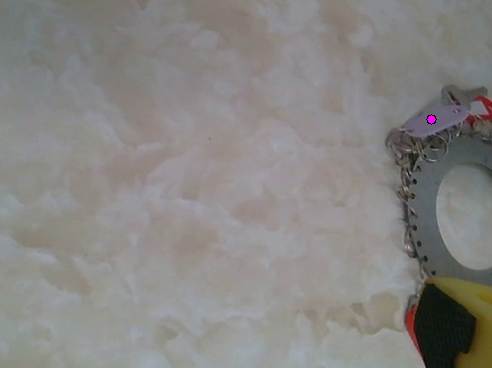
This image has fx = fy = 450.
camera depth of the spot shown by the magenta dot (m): 0.346
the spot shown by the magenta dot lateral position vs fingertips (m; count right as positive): 0.184
